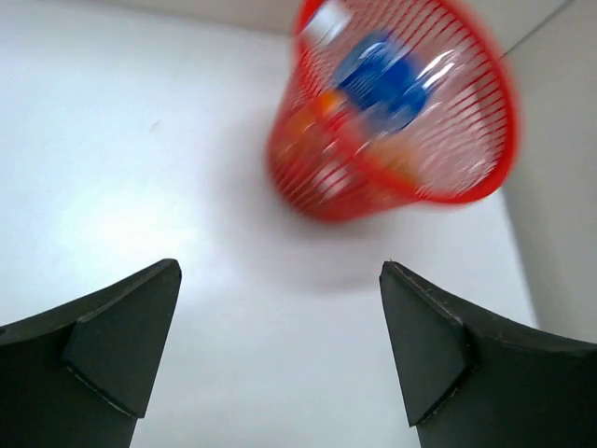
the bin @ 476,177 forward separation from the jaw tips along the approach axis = 20cm
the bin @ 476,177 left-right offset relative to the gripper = 20cm to the right
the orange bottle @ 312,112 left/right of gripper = right
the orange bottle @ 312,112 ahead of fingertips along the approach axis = 21cm
